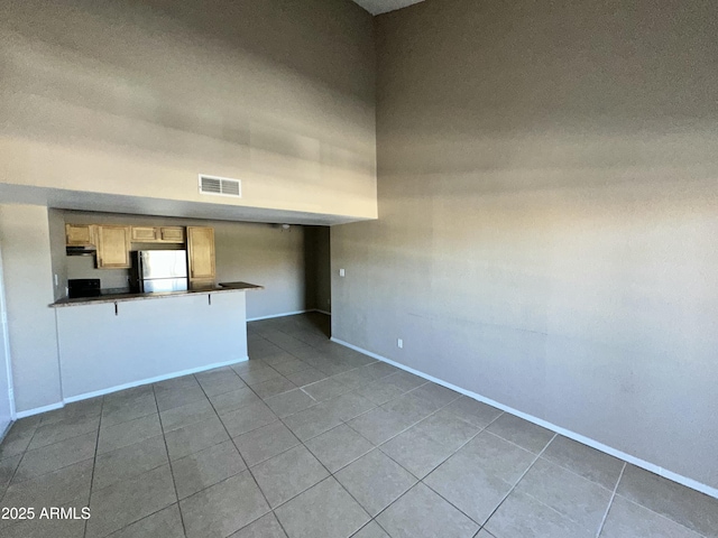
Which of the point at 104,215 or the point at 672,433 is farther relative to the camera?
the point at 104,215

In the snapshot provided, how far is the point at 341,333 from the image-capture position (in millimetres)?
4926

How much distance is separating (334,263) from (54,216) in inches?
137

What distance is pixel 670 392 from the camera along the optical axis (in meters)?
2.06

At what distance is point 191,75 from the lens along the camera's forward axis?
2.57 metres

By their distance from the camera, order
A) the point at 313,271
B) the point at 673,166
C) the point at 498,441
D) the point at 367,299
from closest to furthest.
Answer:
the point at 673,166
the point at 498,441
the point at 367,299
the point at 313,271

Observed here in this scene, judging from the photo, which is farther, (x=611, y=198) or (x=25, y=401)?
(x=25, y=401)

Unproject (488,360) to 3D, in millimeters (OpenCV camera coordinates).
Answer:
(1360, 959, 3018)

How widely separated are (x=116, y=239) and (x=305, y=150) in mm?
3603

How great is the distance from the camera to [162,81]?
2436 mm

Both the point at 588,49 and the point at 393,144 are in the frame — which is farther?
the point at 393,144

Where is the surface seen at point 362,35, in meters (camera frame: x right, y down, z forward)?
(0.05, -3.16, 3.88)

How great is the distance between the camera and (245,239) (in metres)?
6.43

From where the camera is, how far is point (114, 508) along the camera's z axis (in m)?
1.78

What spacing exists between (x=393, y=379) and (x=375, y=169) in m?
2.83

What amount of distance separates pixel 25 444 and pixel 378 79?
5310 mm

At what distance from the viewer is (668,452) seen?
2082 millimetres

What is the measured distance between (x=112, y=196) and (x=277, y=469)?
2540 mm

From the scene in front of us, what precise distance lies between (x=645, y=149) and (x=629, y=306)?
1145mm

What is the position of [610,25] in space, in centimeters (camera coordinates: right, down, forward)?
(187, -181, 213)

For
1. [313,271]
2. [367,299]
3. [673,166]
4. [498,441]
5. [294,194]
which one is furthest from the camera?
[313,271]

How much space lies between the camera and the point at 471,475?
207cm

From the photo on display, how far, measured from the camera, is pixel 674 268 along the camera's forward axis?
200cm
